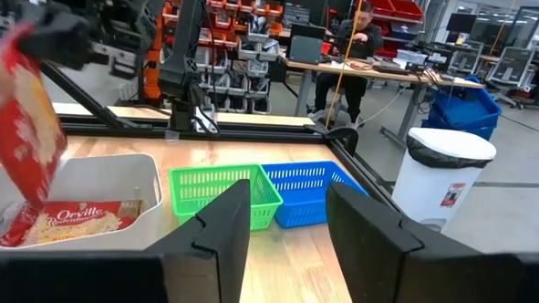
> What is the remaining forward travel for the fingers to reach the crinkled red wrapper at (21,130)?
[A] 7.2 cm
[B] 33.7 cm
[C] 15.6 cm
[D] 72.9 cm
[C]
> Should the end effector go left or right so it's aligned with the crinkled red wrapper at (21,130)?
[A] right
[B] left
[B]
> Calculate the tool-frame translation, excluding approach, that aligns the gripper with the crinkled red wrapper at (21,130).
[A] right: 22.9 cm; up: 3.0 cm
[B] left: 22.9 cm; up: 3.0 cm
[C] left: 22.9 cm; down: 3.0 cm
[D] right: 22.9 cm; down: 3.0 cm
[C]
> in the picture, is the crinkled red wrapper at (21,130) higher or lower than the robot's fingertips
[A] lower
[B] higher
[B]
